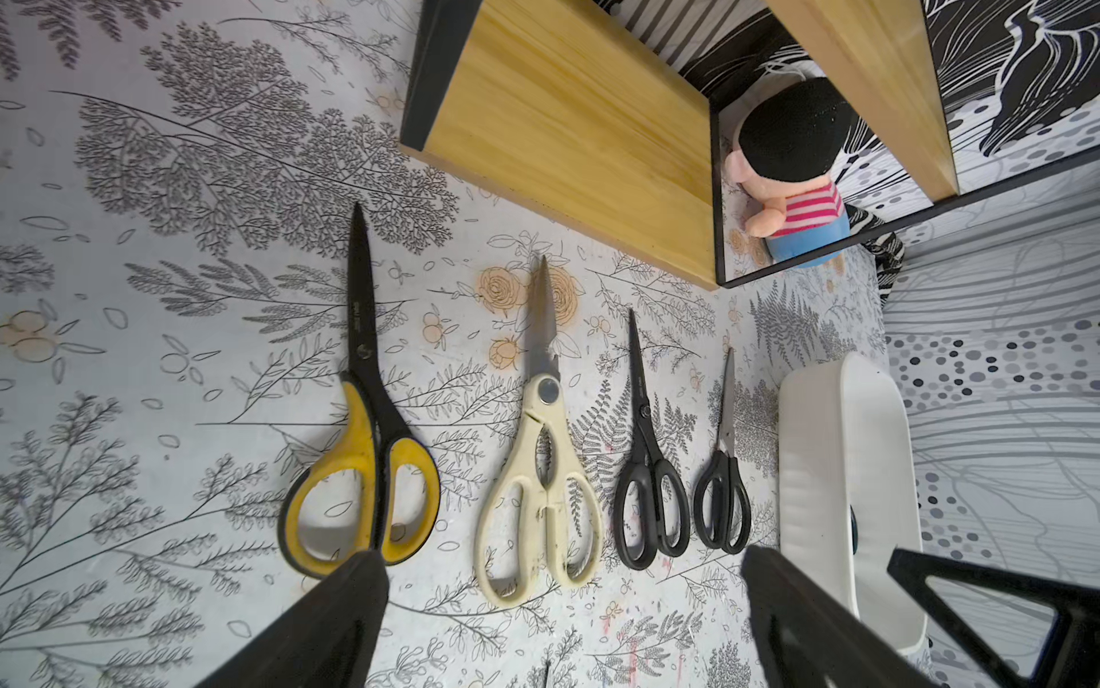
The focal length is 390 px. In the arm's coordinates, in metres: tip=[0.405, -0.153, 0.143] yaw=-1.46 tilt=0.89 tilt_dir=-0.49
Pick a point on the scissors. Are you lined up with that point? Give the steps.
Scissors: at (368, 452)
Going straight down, the gripper lands at: (412, 501)
Error right in the picture ≈ -0.025 m
Error up in the picture ≈ 0.023 m
Picture right, in the arm's axes = (cos(yaw), sin(yaw)) = (cos(-1.46), sin(-1.46)) = (0.111, -0.994)
Picture up, in the arm's axes = (-sin(yaw), cos(yaw)) = (0.994, 0.111)
Move = error right × picture right + error up × picture up = -0.025 × (0.111, -0.994) + 0.023 × (0.994, 0.111) = (0.020, 0.027) m
New position = tip + move = (0.405, -0.153) + (0.020, 0.027) = (0.425, -0.126) m
Length of the move = √(0.020² + 0.027²) = 0.034 m
Lined up (within 0.02 m)? 0.034 ≥ 0.02, so no
